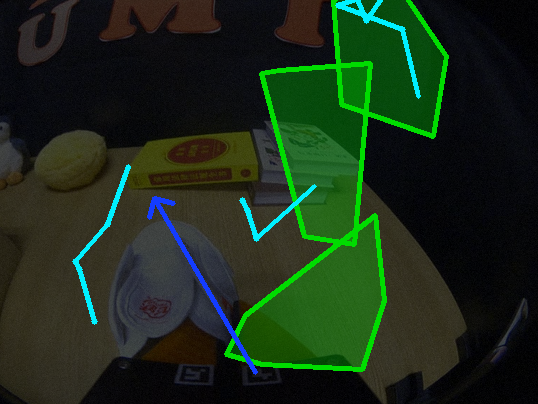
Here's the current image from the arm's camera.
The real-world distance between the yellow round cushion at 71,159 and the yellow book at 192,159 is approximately 26.1 cm.
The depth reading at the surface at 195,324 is 10.3 cm.
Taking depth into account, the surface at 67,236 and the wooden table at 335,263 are 44.6 cm apart.
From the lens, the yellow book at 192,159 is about 45.1 cm away.
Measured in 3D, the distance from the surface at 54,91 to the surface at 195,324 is 89.2 cm.
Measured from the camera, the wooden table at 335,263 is 34.0 cm away.
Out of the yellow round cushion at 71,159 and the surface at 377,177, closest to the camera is the yellow round cushion at 71,159.
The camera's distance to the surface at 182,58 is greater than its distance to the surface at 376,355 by 31.6 cm.
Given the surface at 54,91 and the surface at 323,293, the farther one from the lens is the surface at 54,91.
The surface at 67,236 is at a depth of 28.1 cm.
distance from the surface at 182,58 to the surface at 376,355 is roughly 83.3 cm
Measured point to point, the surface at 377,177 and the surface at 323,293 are 73.7 cm apart.
